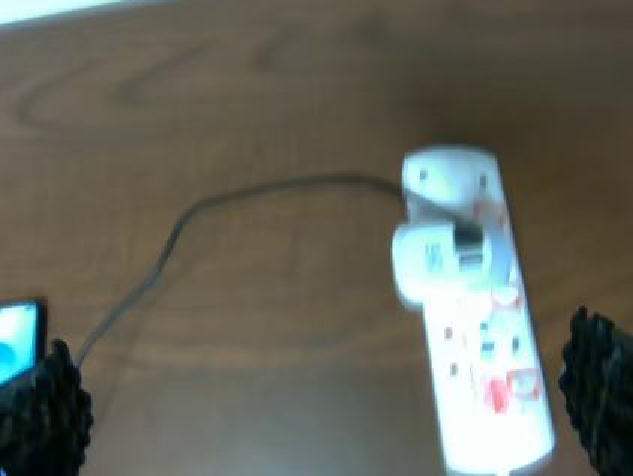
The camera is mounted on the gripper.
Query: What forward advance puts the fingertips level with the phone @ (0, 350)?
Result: Approx. 22.7 cm.
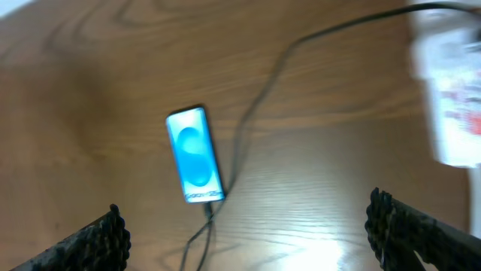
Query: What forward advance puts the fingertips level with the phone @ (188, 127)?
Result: Approx. 30.3 cm.
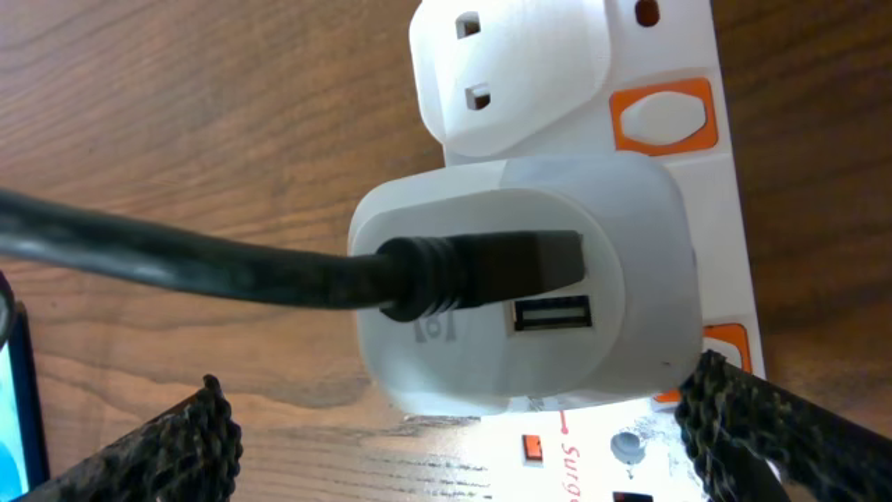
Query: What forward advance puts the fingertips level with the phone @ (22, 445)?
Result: Approx. 11.7 cm.
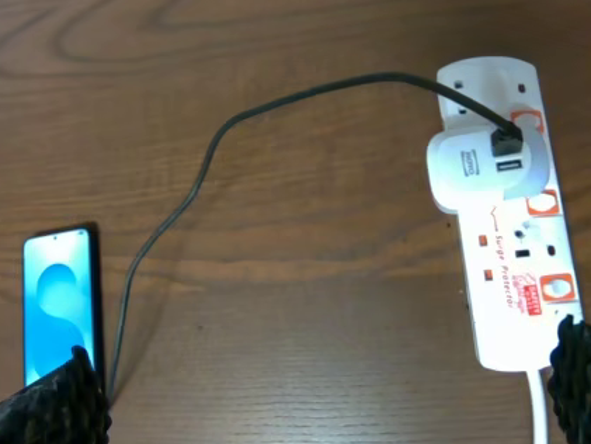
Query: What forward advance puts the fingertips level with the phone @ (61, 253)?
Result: Approx. 27.2 cm.
